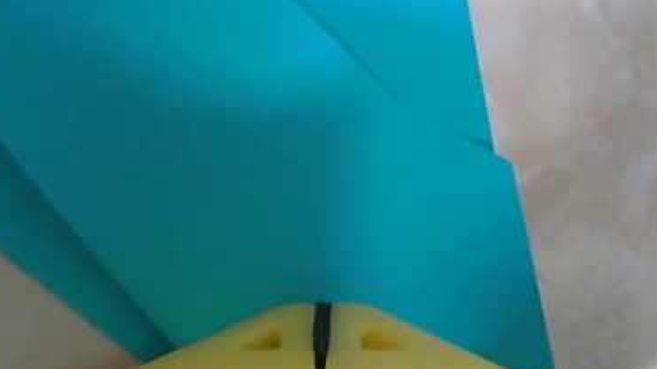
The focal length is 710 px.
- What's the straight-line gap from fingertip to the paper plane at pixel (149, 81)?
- 4.3 cm
